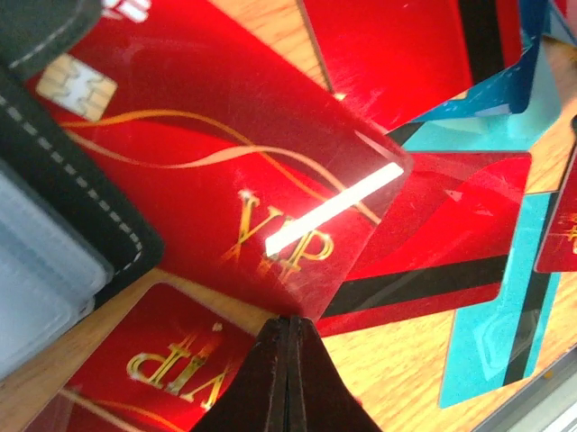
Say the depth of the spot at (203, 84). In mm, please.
Roughly 72 millimeters.
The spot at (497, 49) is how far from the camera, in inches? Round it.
It's roughly 4 inches from the lens.
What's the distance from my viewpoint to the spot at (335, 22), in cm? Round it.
8 centimeters, roughly.
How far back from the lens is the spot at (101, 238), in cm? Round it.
7 centimeters.
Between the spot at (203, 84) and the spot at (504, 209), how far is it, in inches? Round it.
That's roughly 4 inches.
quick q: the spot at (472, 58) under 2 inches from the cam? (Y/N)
N
